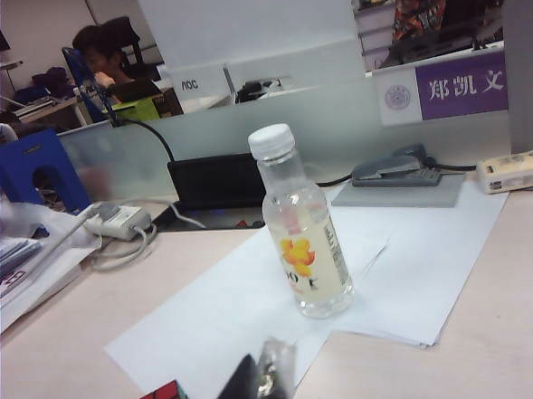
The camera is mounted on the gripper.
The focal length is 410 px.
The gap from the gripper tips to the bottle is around 0.284 meters.
